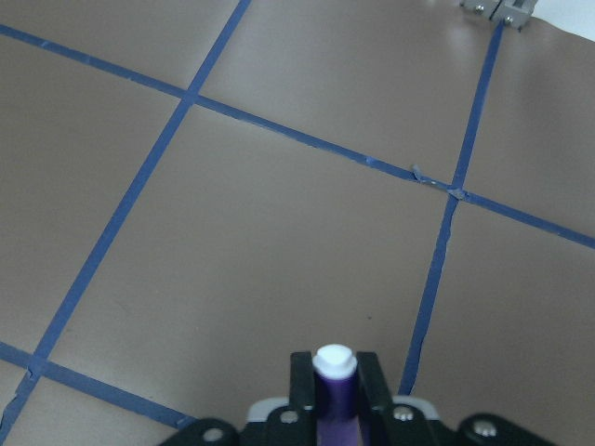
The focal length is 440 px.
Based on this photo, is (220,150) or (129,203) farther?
(220,150)

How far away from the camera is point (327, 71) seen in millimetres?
402

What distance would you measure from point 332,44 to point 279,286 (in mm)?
237

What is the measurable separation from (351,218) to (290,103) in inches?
4.64

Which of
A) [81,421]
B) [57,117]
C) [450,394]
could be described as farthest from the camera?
[57,117]

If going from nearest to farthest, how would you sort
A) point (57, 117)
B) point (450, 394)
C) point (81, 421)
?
point (81, 421)
point (450, 394)
point (57, 117)

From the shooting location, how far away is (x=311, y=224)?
0.353 meters

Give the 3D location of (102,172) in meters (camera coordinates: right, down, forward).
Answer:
(-0.161, -0.040, 0.345)

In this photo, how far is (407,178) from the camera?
1.234 feet

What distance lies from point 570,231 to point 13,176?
462 millimetres

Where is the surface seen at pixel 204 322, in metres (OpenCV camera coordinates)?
(-0.074, 0.073, 0.317)

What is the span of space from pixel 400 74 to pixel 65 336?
0.354m

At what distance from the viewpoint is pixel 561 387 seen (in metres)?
0.335

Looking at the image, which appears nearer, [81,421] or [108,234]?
[81,421]

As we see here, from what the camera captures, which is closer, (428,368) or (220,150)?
(428,368)

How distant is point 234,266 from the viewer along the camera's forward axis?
0.334 meters

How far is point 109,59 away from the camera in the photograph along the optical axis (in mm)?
379

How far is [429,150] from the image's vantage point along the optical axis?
38.9cm

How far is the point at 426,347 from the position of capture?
332 mm

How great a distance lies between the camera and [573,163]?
1.324 feet

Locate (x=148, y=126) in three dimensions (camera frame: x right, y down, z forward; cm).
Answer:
(-13.1, -8.0, 36.3)

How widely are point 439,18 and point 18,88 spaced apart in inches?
15.50

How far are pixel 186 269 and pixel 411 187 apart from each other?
198 mm
